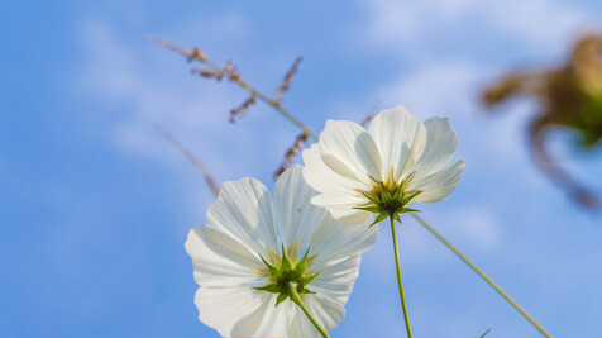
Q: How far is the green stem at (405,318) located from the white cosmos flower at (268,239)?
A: 0.085 metres
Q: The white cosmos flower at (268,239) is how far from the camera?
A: 0.404 metres
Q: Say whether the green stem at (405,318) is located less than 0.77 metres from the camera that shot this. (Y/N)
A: Y
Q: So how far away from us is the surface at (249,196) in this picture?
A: 0.396 metres
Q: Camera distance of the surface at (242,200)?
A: 0.395 metres
